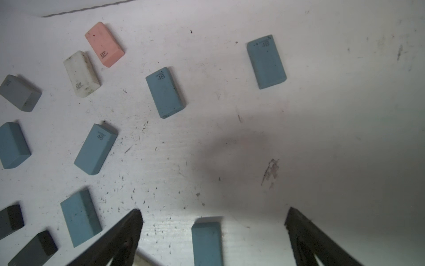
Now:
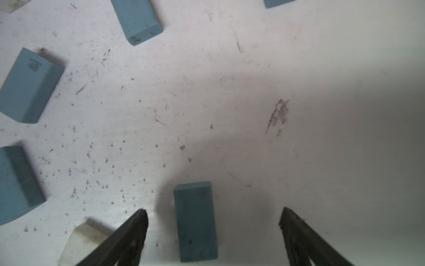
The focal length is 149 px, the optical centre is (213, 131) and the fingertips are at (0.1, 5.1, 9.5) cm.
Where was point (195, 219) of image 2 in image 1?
[207, 252]
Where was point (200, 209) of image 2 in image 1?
[211, 244]
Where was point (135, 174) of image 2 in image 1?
[164, 213]
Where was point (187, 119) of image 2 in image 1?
[201, 173]
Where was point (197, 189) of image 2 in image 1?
[208, 227]
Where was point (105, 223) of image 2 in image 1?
[142, 250]
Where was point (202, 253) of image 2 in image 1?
out of view
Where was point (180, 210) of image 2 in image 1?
[196, 243]
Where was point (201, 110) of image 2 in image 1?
[212, 166]
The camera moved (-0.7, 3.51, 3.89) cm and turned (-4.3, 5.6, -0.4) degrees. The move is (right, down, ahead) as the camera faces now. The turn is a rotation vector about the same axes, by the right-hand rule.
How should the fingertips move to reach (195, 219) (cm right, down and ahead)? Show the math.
Match in image 1: (207, 252)
Lens distortion: small, but non-square pixels can throw off triangulation
Estimated depth ≈ 9.6 cm
Right of the camera ≈ -1.1 cm
Down from the camera ≈ 5.3 cm
Offset = (right, down, depth) - fingertips = (-1.1, 5.3, 9.6) - (0.1, 5.1, 9.5) = (-1.2, 0.2, 0.1) cm
Is that point where the fingertips would close? yes
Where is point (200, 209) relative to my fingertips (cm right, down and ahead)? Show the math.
Match in image 1: (211, 244)
Lens distortion: small, but non-square pixels can throw off triangulation
Estimated depth ≈ 9.6 cm
Right of the camera ≈ -0.8 cm
Down from the camera ≈ 4.7 cm
Offset = (right, down, depth) - fingertips = (-0.8, 4.7, 9.6) - (0.1, 5.1, 9.5) = (-0.9, -0.4, 0.1) cm
Is that point where the fingertips would close? yes
